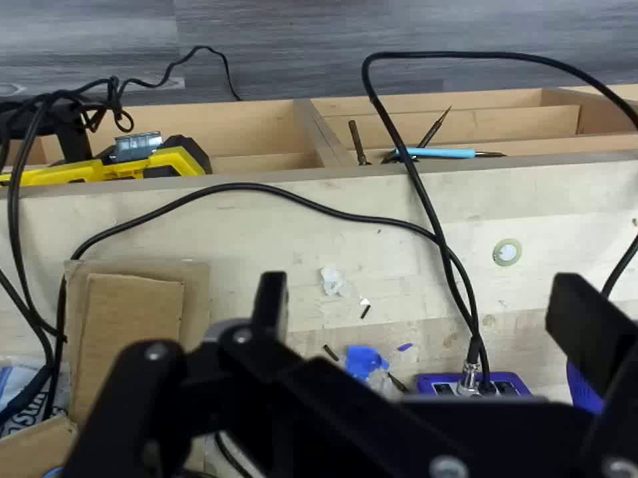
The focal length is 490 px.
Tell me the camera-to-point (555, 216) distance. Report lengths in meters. 0.417 meters
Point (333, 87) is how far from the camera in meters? 1.265 meters
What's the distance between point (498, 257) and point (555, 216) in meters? 0.060 meters
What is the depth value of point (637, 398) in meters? 0.087 meters
